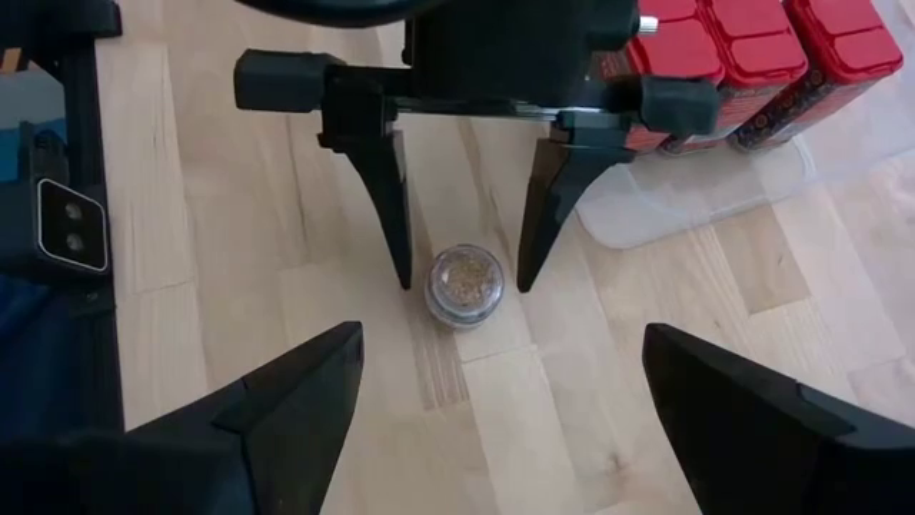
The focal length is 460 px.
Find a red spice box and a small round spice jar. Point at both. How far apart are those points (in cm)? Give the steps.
Red spice box: at (847, 40), depth ≈ 25.1 cm
Small round spice jar: at (465, 285), depth ≈ 22.8 cm
Gap across the image ≈ 24.8 cm
Depth gap = 25.1 - 22.8 = 2.3 cm
Distance = √(gap across the image² + depth gap²) = √(24.8² + 2.3²) = 24.9 cm
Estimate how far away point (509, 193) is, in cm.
30.5
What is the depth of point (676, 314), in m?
0.293
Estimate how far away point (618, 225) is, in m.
0.306
